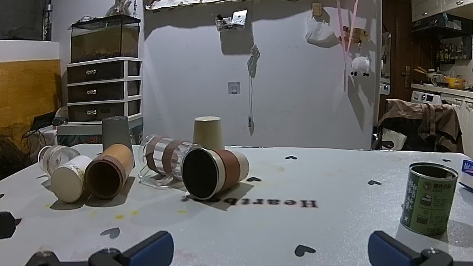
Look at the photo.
For the beige cup at (209, 172), the width is 7.3 centimeters.
Along the camera's viewing axis, the beige cup at (209, 172) is 46.9 centimeters out.
Tip to tip, the beige cup at (209, 172) measures about 10.9 centimeters.
Relative to the camera, the brown tube cup at (105, 174) sits at a depth of 47.2 centimeters.
